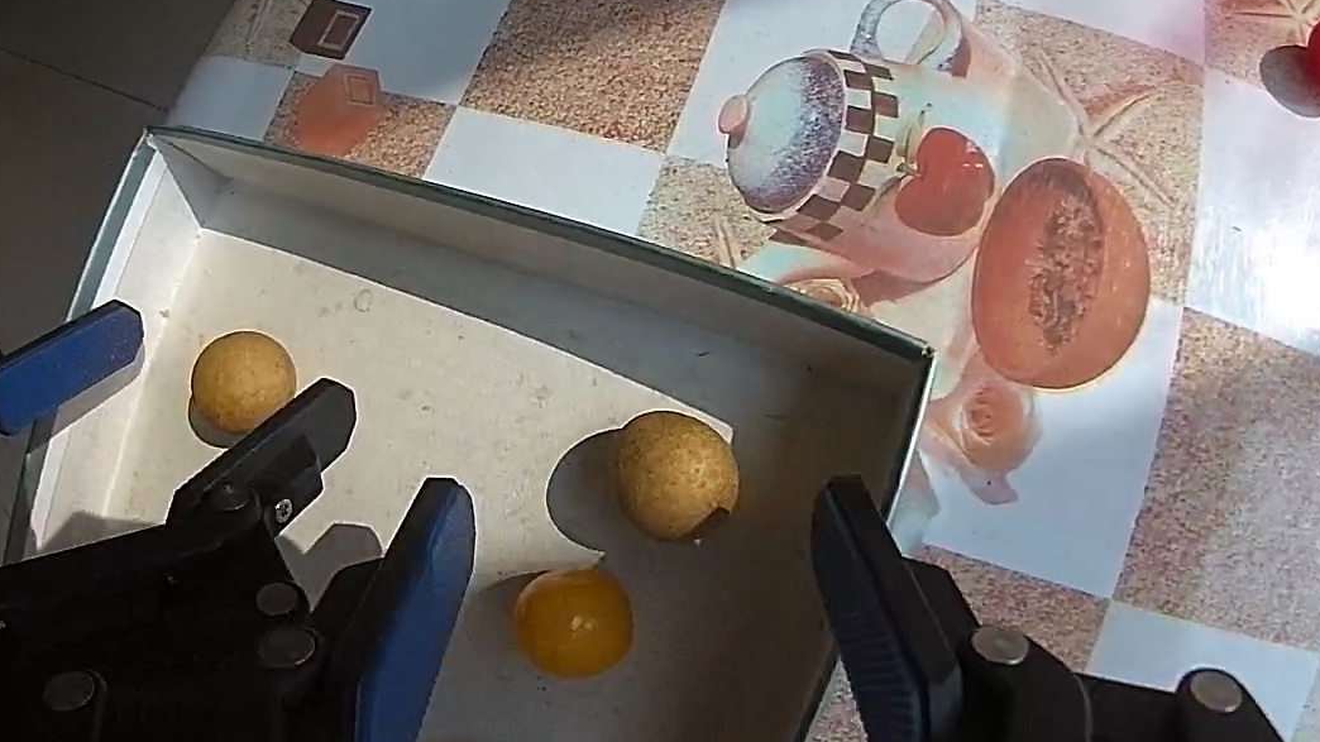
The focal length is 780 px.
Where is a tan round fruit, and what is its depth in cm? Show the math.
Position in the image: (675, 467)
Endpoints: (670, 411), (683, 539)
Size in pixels = √((683 − 670)² + (539 − 411)²) = 129 px
True size ≈ 2.4 cm
Depth = focal length × true size / size in pixels = 780 × 2.4 / 129 = 14.5 cm
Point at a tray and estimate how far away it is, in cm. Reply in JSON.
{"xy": [493, 341], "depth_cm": 17.9}
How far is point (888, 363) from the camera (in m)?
0.133
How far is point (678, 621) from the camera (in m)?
0.153
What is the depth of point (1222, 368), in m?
0.137
